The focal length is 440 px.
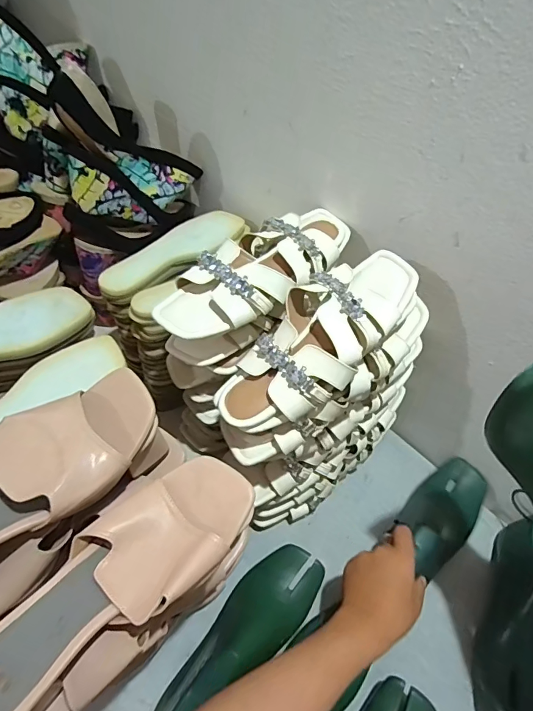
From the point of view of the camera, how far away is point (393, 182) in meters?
0.465

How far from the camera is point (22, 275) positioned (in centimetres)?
66.3

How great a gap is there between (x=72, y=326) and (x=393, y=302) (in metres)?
0.357

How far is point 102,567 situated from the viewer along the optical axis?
0.325m

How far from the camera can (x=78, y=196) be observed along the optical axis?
60.3 centimetres

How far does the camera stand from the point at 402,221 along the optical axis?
0.479m

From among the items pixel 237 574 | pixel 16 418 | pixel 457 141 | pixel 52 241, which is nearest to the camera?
pixel 16 418

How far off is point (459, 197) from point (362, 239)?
0.132 m

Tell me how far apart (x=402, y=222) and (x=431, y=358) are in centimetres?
22.0

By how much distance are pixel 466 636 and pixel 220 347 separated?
1.465ft

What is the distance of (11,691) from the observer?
0.887ft

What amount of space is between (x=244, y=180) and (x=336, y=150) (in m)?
0.185

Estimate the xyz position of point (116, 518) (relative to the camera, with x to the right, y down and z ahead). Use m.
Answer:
(-0.119, 0.129, 0.347)

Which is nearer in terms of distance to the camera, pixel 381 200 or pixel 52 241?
pixel 381 200

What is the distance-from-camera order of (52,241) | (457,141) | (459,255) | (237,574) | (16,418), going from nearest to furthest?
(16,418) < (457,141) < (459,255) < (237,574) < (52,241)

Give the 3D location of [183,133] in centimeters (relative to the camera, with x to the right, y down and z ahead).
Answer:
(-13.1, -35.1, 69.3)

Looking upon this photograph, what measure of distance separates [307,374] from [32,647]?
287mm

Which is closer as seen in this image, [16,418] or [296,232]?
[16,418]

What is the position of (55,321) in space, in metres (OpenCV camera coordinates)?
(-0.236, -0.038, 0.489)

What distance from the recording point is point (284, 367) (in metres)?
0.414

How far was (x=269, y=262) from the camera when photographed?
49.6cm

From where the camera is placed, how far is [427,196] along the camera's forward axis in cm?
44.5

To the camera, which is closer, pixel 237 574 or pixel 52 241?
pixel 237 574
